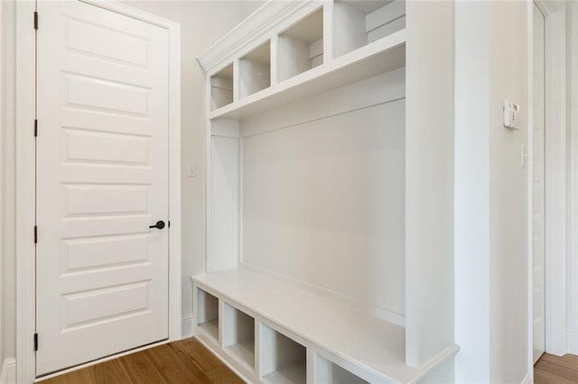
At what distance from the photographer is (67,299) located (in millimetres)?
1992

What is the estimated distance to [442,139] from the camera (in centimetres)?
130

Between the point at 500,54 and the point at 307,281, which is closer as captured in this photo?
the point at 500,54

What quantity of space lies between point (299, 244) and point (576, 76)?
223 cm

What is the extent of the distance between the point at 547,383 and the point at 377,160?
5.41ft

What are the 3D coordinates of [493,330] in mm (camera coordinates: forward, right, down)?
(1297, 836, 567)

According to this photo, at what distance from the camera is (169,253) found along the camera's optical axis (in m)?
2.38

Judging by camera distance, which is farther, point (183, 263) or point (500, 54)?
point (183, 263)

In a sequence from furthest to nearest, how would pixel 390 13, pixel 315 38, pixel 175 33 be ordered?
pixel 175 33
pixel 315 38
pixel 390 13

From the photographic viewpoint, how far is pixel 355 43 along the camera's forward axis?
5.55 feet

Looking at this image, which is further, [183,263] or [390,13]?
[183,263]

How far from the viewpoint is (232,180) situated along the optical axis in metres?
2.74

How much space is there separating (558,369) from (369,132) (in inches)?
76.5

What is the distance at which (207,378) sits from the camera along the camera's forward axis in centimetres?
192

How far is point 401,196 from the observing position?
5.27 feet

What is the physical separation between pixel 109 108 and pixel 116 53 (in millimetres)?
388

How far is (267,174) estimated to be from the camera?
2479 millimetres

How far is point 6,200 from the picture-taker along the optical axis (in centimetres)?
180

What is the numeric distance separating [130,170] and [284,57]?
1.29 metres

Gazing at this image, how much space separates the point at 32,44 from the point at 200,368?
2.22 m

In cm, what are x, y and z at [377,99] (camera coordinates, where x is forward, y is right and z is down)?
(170, 47, -50)

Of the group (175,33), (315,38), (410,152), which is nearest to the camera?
(410,152)

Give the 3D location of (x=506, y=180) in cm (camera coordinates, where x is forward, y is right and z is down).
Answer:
(141, 96, -5)
